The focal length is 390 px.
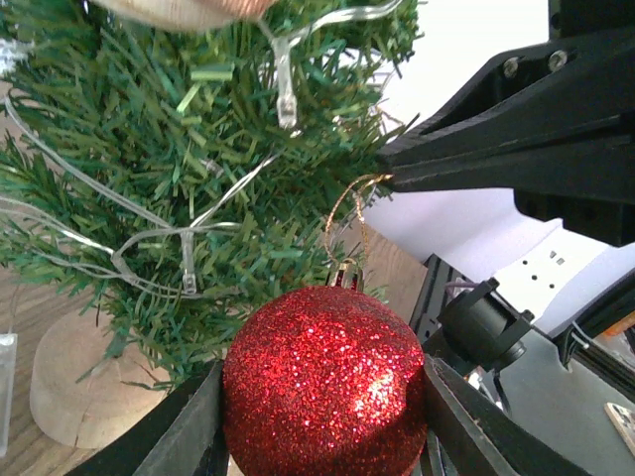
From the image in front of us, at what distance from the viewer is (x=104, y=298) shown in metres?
0.213

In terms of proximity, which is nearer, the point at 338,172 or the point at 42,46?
the point at 42,46

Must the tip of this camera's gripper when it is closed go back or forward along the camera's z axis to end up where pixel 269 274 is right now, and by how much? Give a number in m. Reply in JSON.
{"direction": "forward", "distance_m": 0.043}

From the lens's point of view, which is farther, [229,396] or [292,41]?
[292,41]

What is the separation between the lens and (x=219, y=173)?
0.532 ft

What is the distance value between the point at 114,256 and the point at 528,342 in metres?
0.726

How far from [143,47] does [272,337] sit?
0.304 ft

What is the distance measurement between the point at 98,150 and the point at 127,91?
0.042m

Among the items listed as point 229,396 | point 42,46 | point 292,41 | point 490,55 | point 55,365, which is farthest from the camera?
point 490,55

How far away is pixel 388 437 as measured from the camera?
7.1cm

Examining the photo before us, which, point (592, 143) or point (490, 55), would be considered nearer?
point (592, 143)

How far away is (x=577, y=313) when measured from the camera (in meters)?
0.717

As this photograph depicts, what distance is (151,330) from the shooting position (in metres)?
0.160

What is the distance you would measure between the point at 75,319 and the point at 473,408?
1.004ft

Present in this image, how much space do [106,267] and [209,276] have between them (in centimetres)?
7.1

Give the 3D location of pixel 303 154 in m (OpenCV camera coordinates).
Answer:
(-0.008, -0.037, 0.163)

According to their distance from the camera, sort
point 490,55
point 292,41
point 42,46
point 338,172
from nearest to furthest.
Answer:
point 292,41, point 42,46, point 338,172, point 490,55

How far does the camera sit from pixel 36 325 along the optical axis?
0.319 meters

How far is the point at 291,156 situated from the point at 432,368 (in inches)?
4.61

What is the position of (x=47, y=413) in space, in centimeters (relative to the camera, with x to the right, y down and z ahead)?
(-18.4, 11.5, 25.7)

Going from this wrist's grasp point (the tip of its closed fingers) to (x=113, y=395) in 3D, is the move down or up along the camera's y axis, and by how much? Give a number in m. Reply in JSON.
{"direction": "down", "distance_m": 0.072}

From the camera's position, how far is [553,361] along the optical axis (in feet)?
2.270

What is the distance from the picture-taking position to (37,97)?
0.160 m

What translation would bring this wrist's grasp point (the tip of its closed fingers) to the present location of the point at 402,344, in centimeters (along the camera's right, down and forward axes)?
(1.6, -1.3, -1.4)

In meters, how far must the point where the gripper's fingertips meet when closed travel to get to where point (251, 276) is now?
0.053

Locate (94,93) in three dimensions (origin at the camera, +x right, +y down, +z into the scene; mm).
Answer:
(-87, -57, 147)

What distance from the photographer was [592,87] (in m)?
0.104
